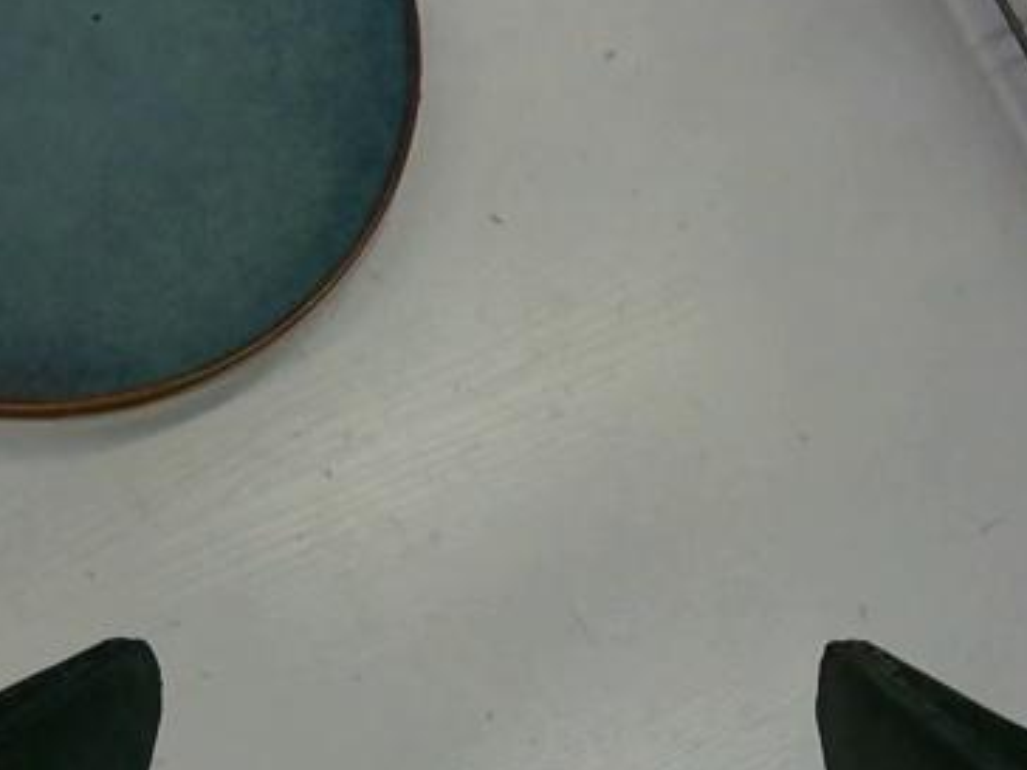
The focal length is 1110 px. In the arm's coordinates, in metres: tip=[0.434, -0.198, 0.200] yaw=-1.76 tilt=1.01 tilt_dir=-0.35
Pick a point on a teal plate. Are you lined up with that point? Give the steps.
Teal plate: pixel (15, 105)
Going straight down, the gripper lands at: (343, 662)
Offset right in the image ≈ -0.097 m
Offset up in the image ≈ 0.156 m
Image right, in the arm's axes = (cos(yaw), sin(yaw)) = (cos(-1.76), sin(-1.76)) = (-0.188, -0.982)
Image up, in the arm's axes = (-sin(yaw), cos(yaw)) = (0.982, -0.188)
Move = offset right × image right + offset up × image up = -0.097 × (-0.188, -0.982) + 0.156 × (0.982, -0.188) = (0.171, 0.066) m
Target = tip + move = (0.434, -0.198) + (0.171, 0.066) = (0.605, -0.132) m
Distance to move = √(0.171² + 0.066²) = 0.183 m
Lined up (within 0.02 m)? 0.183 ≥ 0.02, so no
